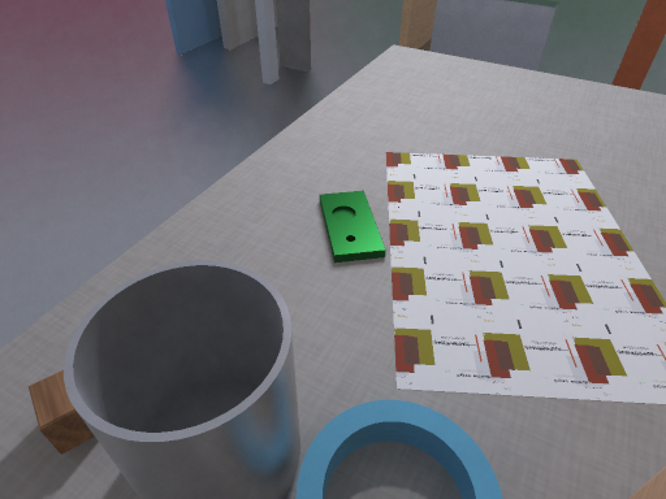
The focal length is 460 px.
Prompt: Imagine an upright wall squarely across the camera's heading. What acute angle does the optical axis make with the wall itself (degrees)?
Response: 48°

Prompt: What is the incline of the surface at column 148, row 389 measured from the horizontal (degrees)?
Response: 90°

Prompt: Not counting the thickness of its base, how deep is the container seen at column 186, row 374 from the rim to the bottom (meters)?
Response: 0.10 m

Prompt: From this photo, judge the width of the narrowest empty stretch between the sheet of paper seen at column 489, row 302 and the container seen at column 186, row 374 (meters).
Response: 0.07 m

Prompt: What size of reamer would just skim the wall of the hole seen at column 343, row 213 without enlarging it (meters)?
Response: 0.02 m

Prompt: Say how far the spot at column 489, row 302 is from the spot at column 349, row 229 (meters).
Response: 0.13 m

